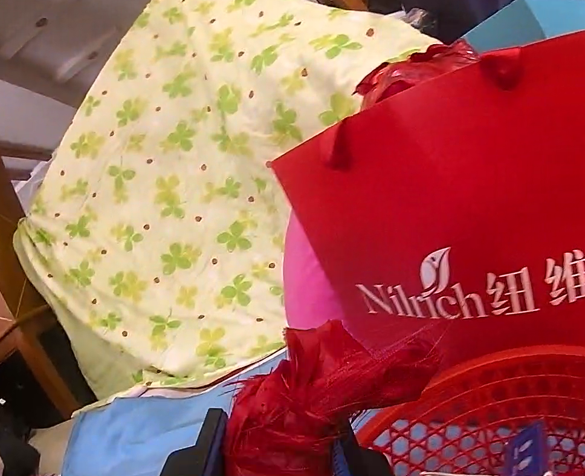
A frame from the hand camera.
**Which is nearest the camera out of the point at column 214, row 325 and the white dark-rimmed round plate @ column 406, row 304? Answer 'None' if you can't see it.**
None

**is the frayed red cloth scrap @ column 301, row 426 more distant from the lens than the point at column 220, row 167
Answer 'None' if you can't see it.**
nope

